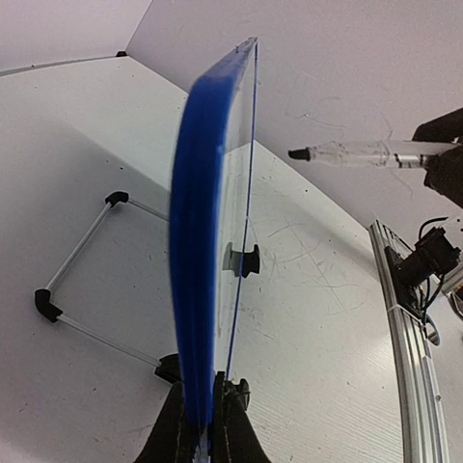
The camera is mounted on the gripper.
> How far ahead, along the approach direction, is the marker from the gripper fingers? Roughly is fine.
0.04 m
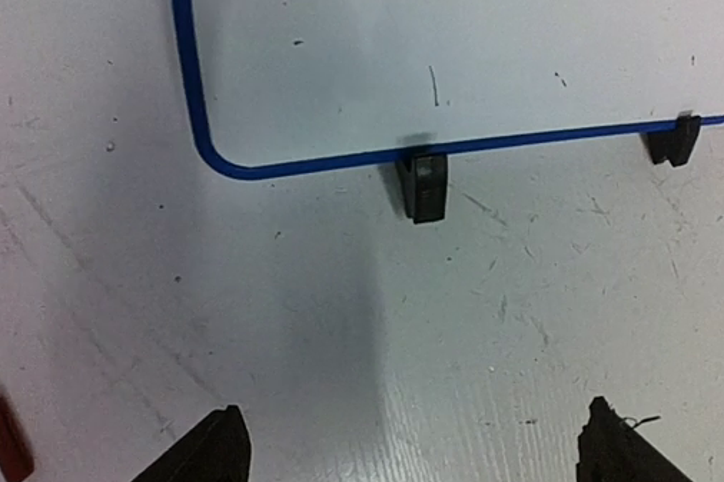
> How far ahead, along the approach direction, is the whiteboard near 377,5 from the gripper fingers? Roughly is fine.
0.10 m
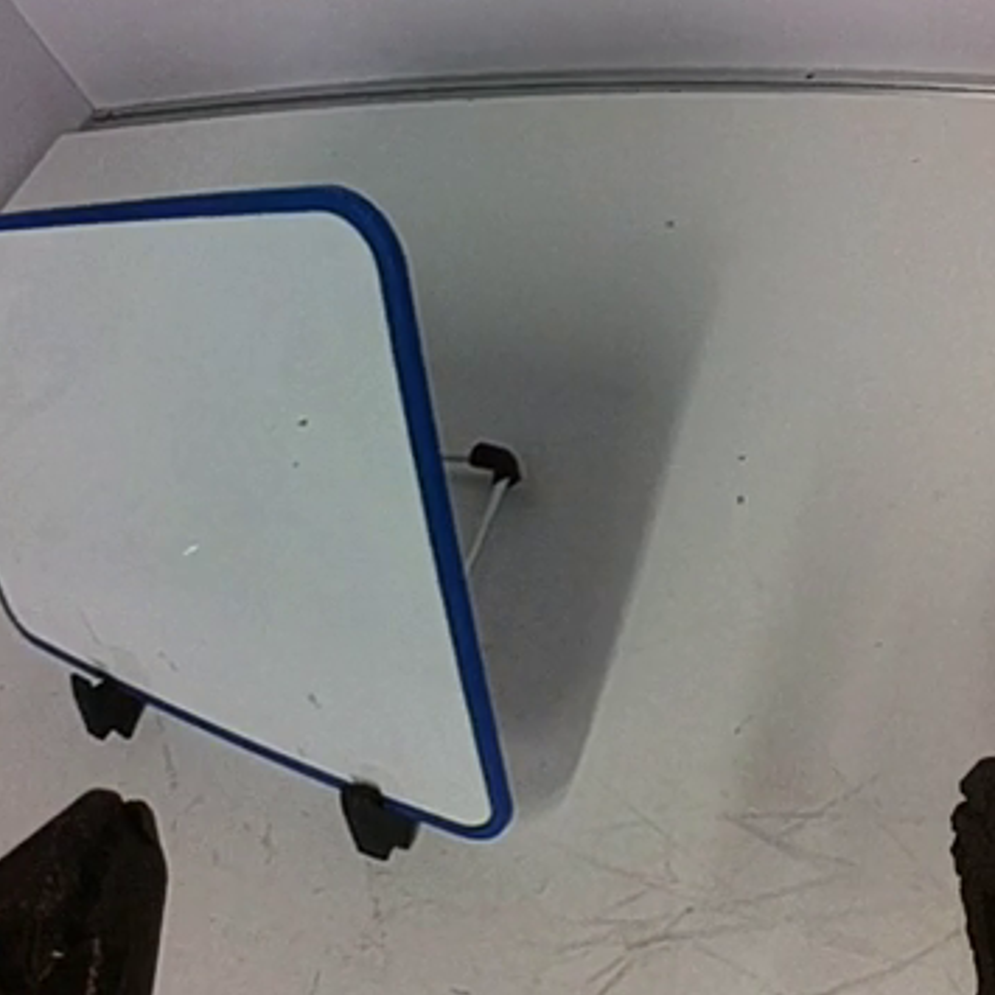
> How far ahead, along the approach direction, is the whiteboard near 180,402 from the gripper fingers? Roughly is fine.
0.18 m
